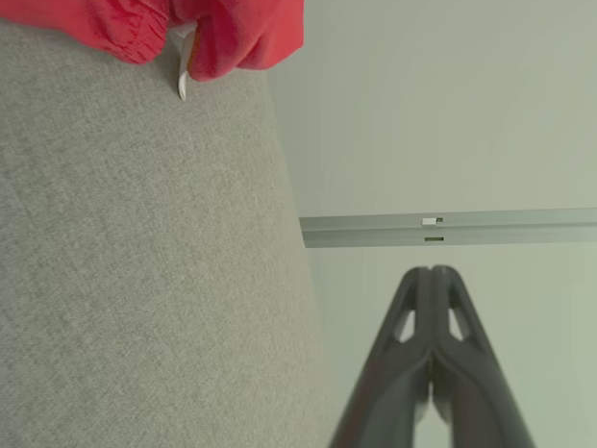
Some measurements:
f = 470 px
What is the distance between the camera and the surface at [501, 59]? Report lengths in m. Use a full sentence.

The z-distance from the camera to the surface at [501, 59] is 0.594 m.

what is distance of the surface at [261, 212] to the camera
Report lengths in m. Use a full sentence.

From the lens, the surface at [261, 212] is about 0.366 m away.

Camera distance of the surface at [427, 155]? Report lengths in m. Use a full sentence.

Relative to the camera, the surface at [427, 155] sits at a depth of 0.704 m.

I'd like to know the distance between the surface at [578, 304] and the surface at [427, 155]. Report lengths in m. Reply in plain English.

Straight-line distance, the surface at [578, 304] to the surface at [427, 155]: 0.375 m.

If you stretched a string from the surface at [261, 212] straight to the surface at [35, 36], how long would it be? Report lengths in m. Reply in plain English.

Straight-line distance, the surface at [261, 212] to the surface at [35, 36]: 0.196 m.

Give me the range from the camera to the surface at [420, 140]. Report lengths in m. Use a full sentence.

Looking through the camera, the surface at [420, 140] is about 0.697 m away.

Is the distance from the camera to the surface at [578, 304] smaller than the distance from the camera to the surface at [35, 36]? Write 1 for yes and 0 for no.

0

What's the straight distance from the surface at [420, 140] over to the surface at [149, 137]? Report lengths in m. Use a full sentence.

Going straight from the surface at [420, 140] to the surface at [149, 137] covers 0.523 m.

